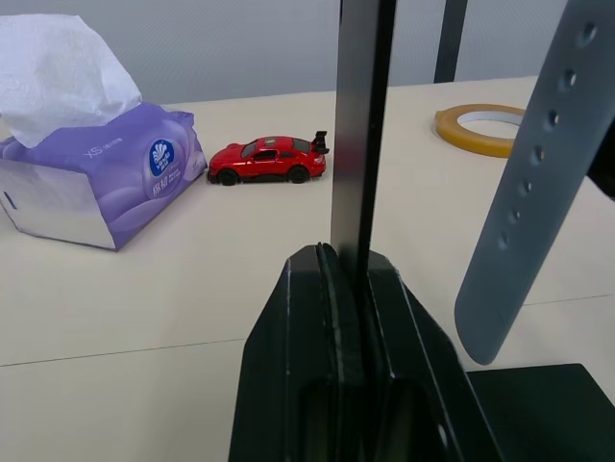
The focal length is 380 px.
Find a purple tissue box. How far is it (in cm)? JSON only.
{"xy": [92, 183], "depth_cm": 21.9}
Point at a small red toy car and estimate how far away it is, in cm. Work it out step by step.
Pixel: (295, 159)
Edge pixels: (209, 168), (324, 155)
Span in the image = √((324 - 209)² + (168 - 155)²) = 116 px
True span ≈ 9.6 cm
Distance = focal length · true span / span in the image = 380 · 9.6 / 116 = 31.4 cm
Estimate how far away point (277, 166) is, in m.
0.31
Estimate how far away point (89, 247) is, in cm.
25.3
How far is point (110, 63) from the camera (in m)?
0.29
